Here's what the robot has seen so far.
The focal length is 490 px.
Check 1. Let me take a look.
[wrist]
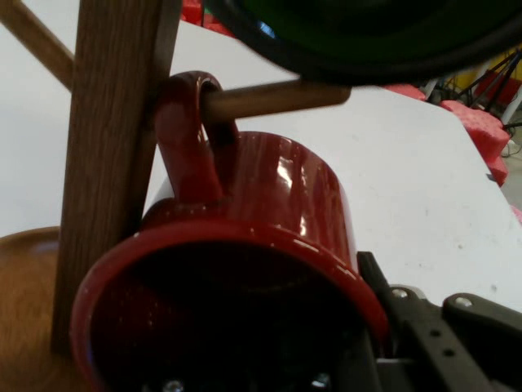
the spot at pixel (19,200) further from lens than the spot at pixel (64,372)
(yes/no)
yes
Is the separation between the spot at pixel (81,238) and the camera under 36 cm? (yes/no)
yes
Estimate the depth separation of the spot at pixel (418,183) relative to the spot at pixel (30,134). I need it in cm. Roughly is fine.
13
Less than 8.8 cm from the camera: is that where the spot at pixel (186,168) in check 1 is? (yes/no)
no
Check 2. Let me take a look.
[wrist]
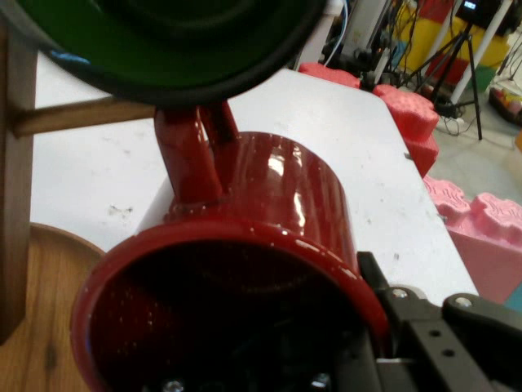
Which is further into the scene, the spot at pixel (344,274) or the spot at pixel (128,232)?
spot at pixel (128,232)
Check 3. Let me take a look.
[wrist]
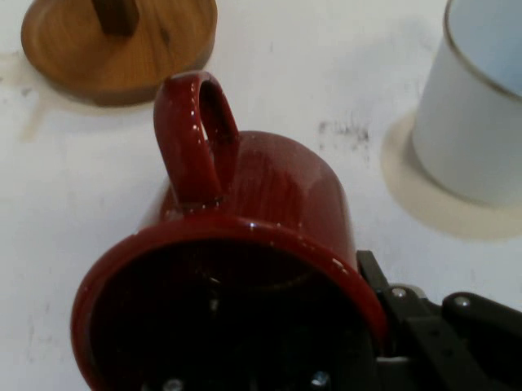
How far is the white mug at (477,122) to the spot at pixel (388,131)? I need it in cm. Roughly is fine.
9
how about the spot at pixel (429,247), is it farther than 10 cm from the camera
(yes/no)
yes
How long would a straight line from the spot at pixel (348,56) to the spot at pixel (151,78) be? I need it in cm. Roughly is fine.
15
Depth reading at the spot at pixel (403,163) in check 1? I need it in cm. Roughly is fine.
54
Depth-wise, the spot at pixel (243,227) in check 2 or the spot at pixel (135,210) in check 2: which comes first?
spot at pixel (243,227) in check 2
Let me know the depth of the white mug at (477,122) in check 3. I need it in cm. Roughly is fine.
25
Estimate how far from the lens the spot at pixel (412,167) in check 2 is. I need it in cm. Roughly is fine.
59
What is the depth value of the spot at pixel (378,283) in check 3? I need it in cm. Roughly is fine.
15
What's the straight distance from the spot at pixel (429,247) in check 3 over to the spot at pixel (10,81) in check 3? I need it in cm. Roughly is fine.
32
